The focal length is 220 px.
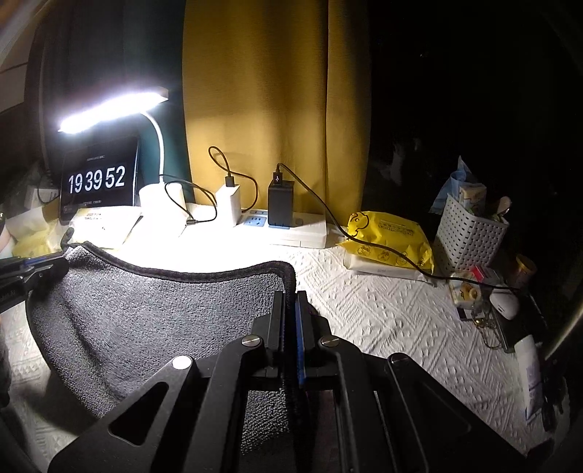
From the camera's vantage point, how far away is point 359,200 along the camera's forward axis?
0.385m

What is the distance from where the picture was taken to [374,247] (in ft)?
0.909

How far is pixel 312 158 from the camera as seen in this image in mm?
347

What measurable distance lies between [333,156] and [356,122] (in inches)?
2.73

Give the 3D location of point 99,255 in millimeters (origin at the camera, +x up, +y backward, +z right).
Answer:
(-17, -160, -184)

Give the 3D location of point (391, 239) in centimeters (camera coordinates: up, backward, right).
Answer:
(-0.2, -27.8, 13.7)

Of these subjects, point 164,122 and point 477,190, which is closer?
point 477,190

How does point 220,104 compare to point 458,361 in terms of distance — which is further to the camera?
point 220,104

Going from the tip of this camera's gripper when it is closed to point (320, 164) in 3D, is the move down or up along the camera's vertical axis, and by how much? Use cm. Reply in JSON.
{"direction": "up", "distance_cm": 15.7}

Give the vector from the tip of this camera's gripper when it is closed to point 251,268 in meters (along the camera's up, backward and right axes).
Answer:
(0.014, -0.038, -0.030)

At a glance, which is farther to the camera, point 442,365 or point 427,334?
point 427,334

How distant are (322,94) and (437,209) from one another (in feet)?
0.927

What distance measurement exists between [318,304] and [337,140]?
0.784ft

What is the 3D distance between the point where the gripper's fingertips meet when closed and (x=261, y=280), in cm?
3.7

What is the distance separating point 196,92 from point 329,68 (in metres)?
0.225

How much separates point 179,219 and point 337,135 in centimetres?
31.4

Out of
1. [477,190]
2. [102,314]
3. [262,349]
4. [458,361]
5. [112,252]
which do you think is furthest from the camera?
[112,252]

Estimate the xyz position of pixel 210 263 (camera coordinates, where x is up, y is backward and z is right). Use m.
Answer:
(-0.037, -0.313, -0.115)

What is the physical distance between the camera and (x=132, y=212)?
1.178 feet

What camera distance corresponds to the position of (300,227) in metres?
0.365

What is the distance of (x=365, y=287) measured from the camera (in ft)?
0.942

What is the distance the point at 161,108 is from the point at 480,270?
634 mm

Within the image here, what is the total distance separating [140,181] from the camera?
0.397 metres

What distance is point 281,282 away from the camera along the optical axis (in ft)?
0.518

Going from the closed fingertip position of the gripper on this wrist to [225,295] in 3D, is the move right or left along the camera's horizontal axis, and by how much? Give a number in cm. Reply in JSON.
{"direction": "left", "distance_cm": 4.6}

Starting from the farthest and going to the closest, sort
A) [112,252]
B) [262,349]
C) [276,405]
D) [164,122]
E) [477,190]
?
[164,122] > [112,252] > [477,190] > [276,405] > [262,349]

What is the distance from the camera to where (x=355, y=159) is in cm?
33.1
